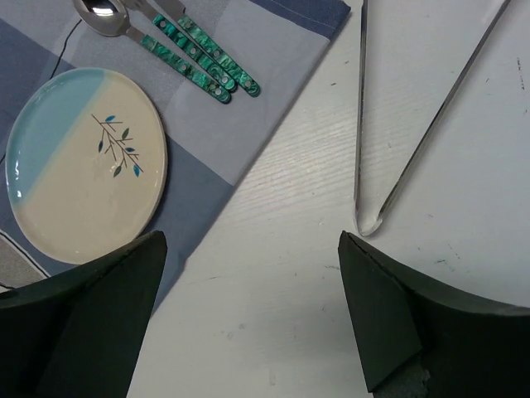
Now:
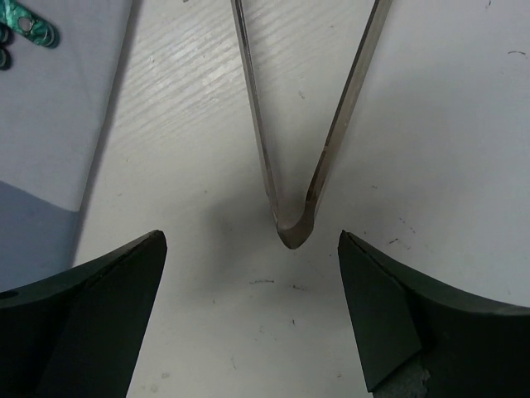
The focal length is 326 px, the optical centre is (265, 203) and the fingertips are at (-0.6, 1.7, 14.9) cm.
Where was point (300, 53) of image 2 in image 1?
[393, 121]
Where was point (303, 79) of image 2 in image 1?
[392, 136]
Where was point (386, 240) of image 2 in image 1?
[435, 259]
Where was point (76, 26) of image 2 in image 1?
[271, 88]
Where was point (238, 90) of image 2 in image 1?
[350, 136]
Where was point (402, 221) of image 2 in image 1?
[449, 247]
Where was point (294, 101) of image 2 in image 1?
[384, 148]
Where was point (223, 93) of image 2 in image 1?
[340, 136]
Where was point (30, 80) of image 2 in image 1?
[236, 110]
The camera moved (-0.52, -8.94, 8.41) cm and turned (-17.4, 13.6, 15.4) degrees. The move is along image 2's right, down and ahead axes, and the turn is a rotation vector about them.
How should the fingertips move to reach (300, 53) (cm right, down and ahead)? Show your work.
In image 1: (393, 121)
Lens distortion: small
Without the rotation = (393, 121) rotated by (17.4, -13.6, -15.4) degrees = (280, -13)
Parallax in y = -13 - 53 = -66 px
Pixels from centre = -13 - 203 = -216 px
Depth = (focal length * move down - pixels from centre * move ahead) / parallax = (326 * (-8.94) - (-216) * 8.41) / (-66) = (-2914.44 - (-1816.56)) / (-66) = -1097.88 / (-66) = 16.6 cm
Right of the camera = (x - centre x) * depth / focal length = (300 - 265) * 16.6 / 326 = 1.8 cm
Down from the camera = (y - centre y) * depth / focal length = (53 - 203) * 16.6 / 326 = -7.6 cm
From the fingertips = (right, down, depth) - fingertips = (1.8, -7.6, 16.6) - (-0.6, 1.7, 14.9) = (2.4, -9.3, 1.7) cm
Is that point where the fingertips would close? no
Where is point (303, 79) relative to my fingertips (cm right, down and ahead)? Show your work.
In image 1: (392, 136)
Lens distortion: small
Without the rotation = (392, 136) rotated by (17.4, -13.6, -15.4) degrees = (283, 6)
Parallax in y = 6 - 79 = -73 px
Pixels from centre = 6 - 203 = -197 px
Depth = (focal length * move down - pixels from centre * move ahead) / parallax = (326 * (-8.94) - (-197) * 8.41) / (-73) = (-2914.44 - (-1656.77)) / (-73) = -1257.67 / (-73) = 17.2 cm
Right of the camera = (x - centre x) * depth / focal length = (303 - 265) * 17.2 / 326 = 2.0 cm
Down from the camera = (y - centre y) * depth / focal length = (79 - 203) * 17.2 / 326 = -6.5 cm
From the fingertips = (right, down, depth) - fingertips = (2.0, -6.5, 17.2) - (-0.6, 1.7, 14.9) = (2.6, -8.2, 2.3) cm
Is that point where the fingertips would close? no
